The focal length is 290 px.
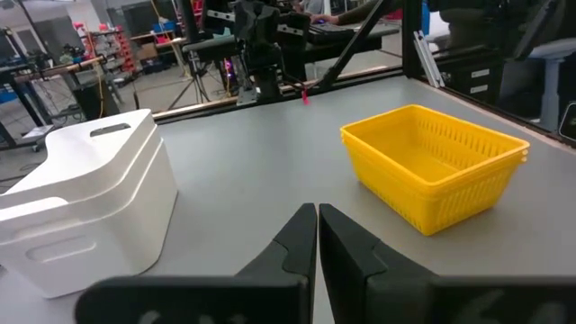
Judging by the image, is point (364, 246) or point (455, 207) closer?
point (364, 246)

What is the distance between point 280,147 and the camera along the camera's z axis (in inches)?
19.15

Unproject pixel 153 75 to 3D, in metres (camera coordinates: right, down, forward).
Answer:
(-1.747, -1.141, 3.692)

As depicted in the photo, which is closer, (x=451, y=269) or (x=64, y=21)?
(x=451, y=269)

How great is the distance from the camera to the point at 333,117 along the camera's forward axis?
0.550 m

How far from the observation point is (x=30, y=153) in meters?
2.507

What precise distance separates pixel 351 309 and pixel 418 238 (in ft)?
0.837

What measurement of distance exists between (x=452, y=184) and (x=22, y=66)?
13.424 feet

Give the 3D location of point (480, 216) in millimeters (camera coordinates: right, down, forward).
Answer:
(202, 55, 307)

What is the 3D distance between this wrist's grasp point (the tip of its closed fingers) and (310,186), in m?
0.279

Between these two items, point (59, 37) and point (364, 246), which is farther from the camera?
point (59, 37)

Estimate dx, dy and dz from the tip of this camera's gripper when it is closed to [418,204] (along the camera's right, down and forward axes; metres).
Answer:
(0.114, 0.020, 0.174)

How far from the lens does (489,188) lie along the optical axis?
0.292 m

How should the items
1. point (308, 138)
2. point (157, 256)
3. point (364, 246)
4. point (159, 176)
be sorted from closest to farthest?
point (364, 246) < point (157, 256) < point (159, 176) < point (308, 138)

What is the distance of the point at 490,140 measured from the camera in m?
0.311

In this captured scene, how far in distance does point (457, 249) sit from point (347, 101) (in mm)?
387

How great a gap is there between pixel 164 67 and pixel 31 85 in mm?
1375

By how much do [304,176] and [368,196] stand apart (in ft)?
0.306

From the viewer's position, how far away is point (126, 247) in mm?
293

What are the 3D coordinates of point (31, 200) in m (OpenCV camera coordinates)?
(-0.216, 0.030, 0.240)

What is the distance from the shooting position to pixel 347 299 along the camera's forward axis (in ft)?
0.228

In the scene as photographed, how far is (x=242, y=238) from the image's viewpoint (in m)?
0.323

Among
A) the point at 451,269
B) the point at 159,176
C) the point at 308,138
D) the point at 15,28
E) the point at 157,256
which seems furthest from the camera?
the point at 15,28

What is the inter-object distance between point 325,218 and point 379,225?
0.791 feet

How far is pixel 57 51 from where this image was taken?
3257 millimetres

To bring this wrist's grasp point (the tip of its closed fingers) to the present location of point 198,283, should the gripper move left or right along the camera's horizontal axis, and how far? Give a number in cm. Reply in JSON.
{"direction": "left", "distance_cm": 2.1}

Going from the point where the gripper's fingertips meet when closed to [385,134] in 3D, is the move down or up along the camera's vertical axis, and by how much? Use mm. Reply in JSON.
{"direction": "up", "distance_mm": 61}
